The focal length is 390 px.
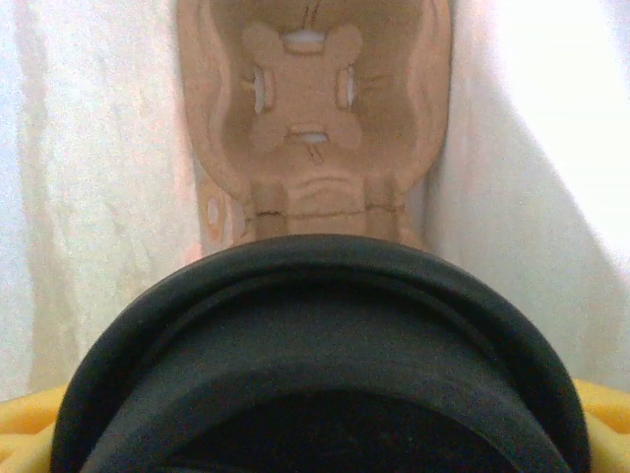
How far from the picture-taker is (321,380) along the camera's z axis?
52mm

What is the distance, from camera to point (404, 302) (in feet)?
0.22

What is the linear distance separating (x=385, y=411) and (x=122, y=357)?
44mm

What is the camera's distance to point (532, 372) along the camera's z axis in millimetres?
68

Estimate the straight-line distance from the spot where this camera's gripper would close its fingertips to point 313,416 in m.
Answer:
0.04

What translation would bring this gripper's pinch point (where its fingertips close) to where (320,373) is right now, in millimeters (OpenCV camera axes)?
(-1, -16, -40)

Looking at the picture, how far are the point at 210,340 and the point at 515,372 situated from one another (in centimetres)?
5.4

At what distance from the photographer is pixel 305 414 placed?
54 millimetres

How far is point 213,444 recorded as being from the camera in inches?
2.12

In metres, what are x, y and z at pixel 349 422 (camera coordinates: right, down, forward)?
(0.005, 0.026, 0.055)

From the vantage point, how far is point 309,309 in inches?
2.44

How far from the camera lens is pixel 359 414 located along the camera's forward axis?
0.179 ft

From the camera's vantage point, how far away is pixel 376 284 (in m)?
0.07

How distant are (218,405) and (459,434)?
3.4 centimetres

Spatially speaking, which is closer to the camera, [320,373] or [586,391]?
[320,373]

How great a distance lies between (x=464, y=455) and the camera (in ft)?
0.18

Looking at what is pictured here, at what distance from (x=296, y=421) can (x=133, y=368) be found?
3.2 centimetres

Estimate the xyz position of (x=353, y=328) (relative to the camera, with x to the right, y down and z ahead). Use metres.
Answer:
(0.006, 0.013, 0.059)

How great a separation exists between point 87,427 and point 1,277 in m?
0.18

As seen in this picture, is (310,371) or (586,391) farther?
(586,391)

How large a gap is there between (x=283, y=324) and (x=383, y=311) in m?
0.02

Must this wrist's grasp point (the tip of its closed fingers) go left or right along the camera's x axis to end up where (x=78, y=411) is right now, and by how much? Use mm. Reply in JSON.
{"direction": "left", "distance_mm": 41}

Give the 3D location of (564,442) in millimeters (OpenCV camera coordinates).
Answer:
(39, 32, 60)
